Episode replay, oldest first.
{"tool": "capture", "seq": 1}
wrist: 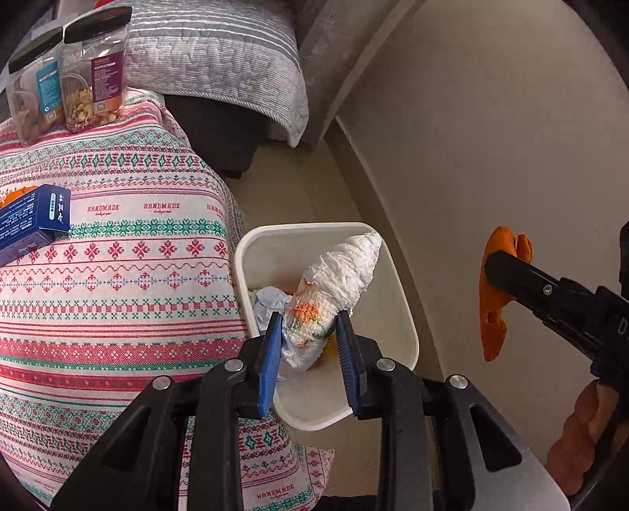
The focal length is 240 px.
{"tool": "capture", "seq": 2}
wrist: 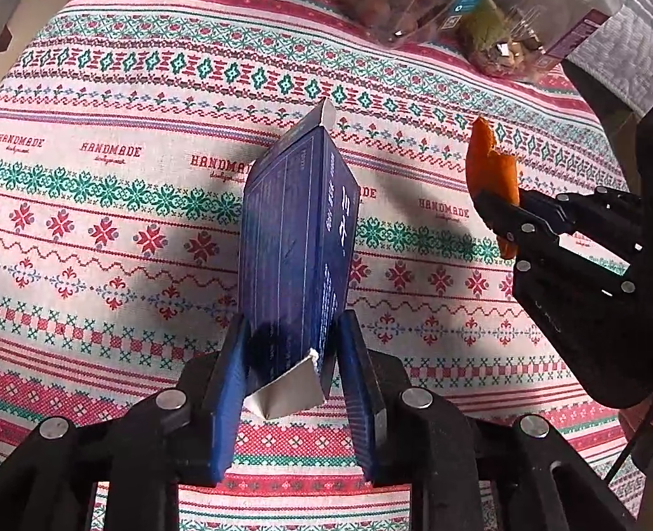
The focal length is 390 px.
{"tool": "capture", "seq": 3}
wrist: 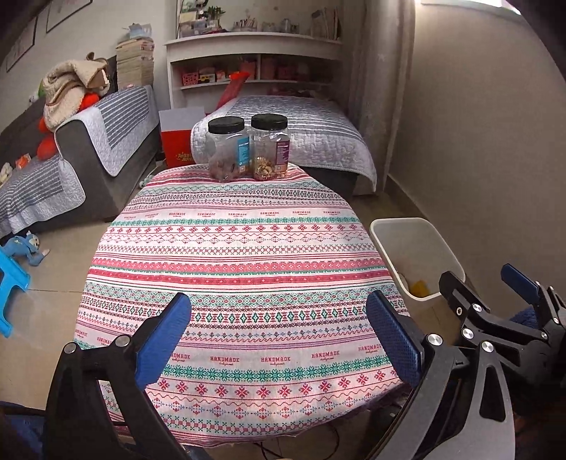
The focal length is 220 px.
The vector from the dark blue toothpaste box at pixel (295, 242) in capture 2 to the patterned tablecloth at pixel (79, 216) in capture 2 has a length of 0.141m.
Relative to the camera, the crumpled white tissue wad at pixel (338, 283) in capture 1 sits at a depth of 0.115m.
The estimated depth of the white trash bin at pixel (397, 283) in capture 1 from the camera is 0.328m.
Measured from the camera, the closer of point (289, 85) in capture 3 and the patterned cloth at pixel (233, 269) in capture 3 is the patterned cloth at pixel (233, 269) in capture 3.
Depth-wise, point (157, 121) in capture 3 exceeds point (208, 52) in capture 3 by 0.362m.
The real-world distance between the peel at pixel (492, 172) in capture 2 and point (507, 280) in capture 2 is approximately 0.088m.
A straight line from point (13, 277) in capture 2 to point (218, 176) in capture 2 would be 0.134m long.
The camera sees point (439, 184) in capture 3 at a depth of 0.688m.
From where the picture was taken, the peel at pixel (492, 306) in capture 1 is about 0.097m away.
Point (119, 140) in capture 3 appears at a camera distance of 0.706m.
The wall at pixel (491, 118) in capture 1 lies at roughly 0.346m from the camera.
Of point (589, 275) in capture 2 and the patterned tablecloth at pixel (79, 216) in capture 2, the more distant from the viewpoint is the patterned tablecloth at pixel (79, 216) in capture 2.
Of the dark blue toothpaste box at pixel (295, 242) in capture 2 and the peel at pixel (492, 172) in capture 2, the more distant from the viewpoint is the peel.
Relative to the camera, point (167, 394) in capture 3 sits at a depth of 0.210m.
